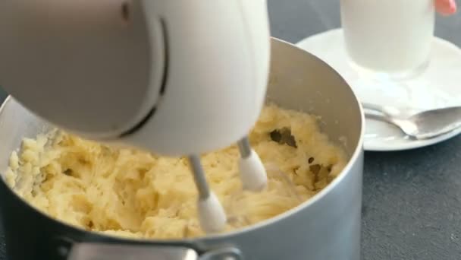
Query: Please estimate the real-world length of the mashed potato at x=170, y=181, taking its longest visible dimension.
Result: ~185mm.
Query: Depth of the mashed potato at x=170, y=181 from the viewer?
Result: ~590mm.
